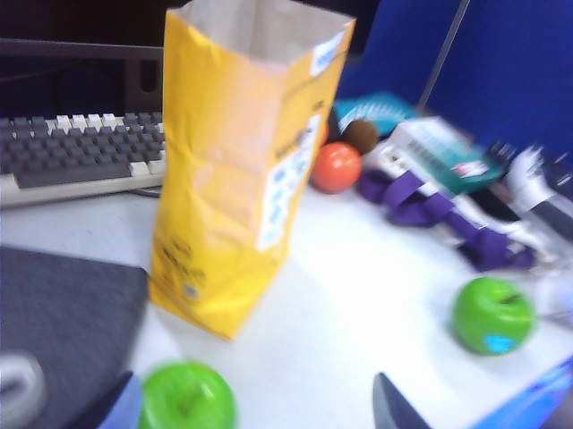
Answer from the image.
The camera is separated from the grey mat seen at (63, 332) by 13 inches.
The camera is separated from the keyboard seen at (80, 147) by 20 inches.
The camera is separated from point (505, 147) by 33 inches.
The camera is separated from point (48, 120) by 21 inches.
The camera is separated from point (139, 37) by 18 inches.
